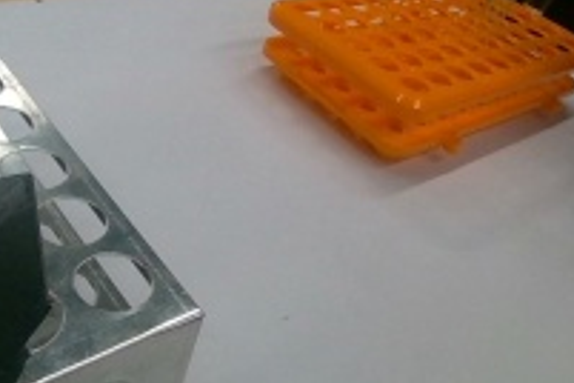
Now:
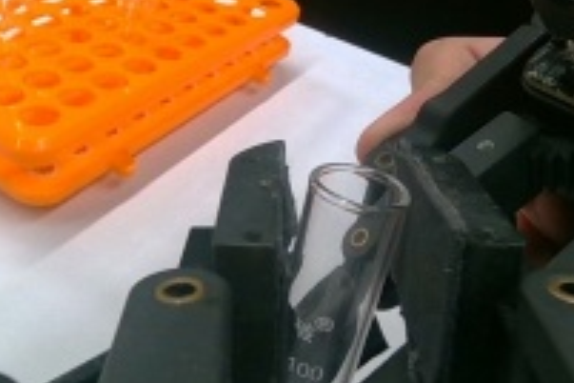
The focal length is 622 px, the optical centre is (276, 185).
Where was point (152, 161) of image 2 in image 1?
[462, 150]
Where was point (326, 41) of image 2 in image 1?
out of view
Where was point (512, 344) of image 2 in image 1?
on the gripper
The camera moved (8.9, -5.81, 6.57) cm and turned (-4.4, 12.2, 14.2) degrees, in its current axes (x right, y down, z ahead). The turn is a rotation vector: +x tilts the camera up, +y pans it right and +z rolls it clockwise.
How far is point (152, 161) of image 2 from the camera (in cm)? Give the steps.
In image 1: (462, 150)
Lens distortion: small
With the camera's turn undone = (462, 150) rotated by (4.4, -12.2, -14.2) degrees = (307, 77)
Parallax in x = 307 - 152 = 155 px
Pixels from centre = 307 - 276 = 31 px
Depth = (focal length * move right - pixels from centre * move ahead) / parallax = (622 * 8.9 - 31 * 6.57) / 155 = (5535.8 - 203.67) / 155 = 5332.13 / 155 = 34.4 cm
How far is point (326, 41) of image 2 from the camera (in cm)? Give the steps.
In image 1: out of view, so can't triangulate
Estimated depth ~ 50.3 cm
